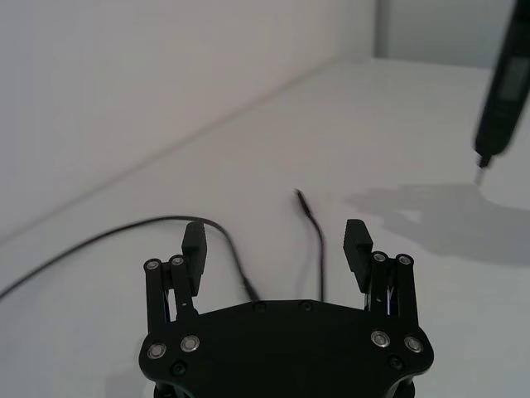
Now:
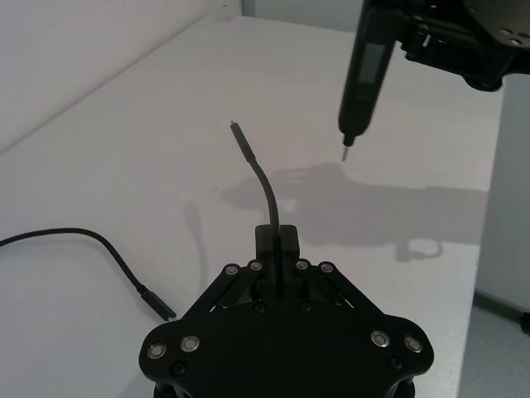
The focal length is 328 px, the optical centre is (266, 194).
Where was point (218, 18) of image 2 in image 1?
[351, 60]
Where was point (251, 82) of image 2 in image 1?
[379, 110]
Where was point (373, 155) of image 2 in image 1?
[517, 180]
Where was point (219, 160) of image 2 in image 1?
[342, 172]
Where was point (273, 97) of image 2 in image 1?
[401, 123]
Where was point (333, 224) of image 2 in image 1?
[461, 240]
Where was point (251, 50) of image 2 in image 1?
[381, 85]
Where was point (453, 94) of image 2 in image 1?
out of view
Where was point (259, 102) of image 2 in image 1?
[386, 127]
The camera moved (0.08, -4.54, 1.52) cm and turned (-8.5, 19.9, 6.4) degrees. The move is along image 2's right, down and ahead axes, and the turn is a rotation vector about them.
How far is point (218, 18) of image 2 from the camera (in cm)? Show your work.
In image 1: (351, 60)
Lens distortion: small
Without the rotation = (351, 60) rotated by (8.5, -19.9, -6.4) degrees = (218, 0)
Parallax in y = 0 - 18 = -18 px
Pixels from centre = 0 - 194 = -194 px
Depth = (focal length · move down - pixels from centre · move ahead) / parallax = (328 · (-4.54) - (-194) · 1.52) / (-18) = (-1489.12 - (-294.88)) / (-18) = -1194.24 / (-18) = 66.3 cm
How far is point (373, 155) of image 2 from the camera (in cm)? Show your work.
In image 1: (517, 180)
Lens distortion: small
Without the rotation = (517, 180) rotated by (8.5, -19.9, -6.4) degrees = (368, 119)
Parallax in y = 119 - 155 = -36 px
Pixels from centre = 119 - 194 = -75 px
Depth = (focal length · move down - pixels from centre · move ahead) / parallax = (328 · (-4.54) - (-75) · 1.52) / (-36) = (-1489.12 - (-114)) / (-36) = -1375.12 / (-36) = 38.2 cm
